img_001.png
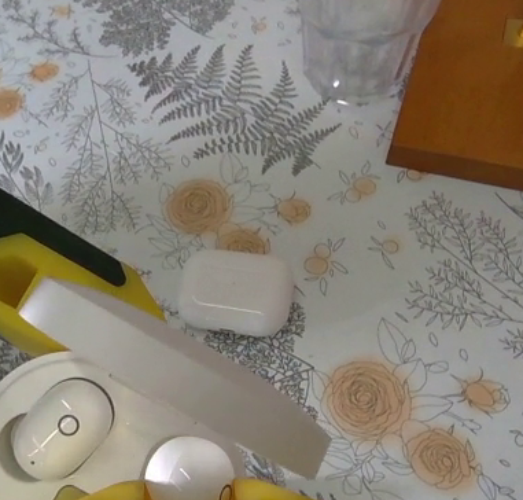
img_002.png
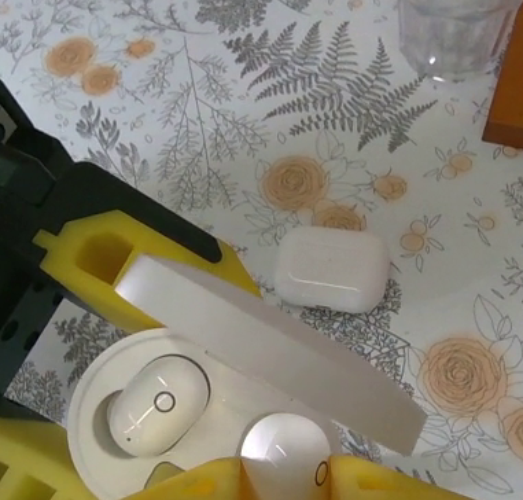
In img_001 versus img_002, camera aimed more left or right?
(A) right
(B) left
(A) right
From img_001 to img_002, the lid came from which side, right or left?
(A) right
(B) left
(B) left
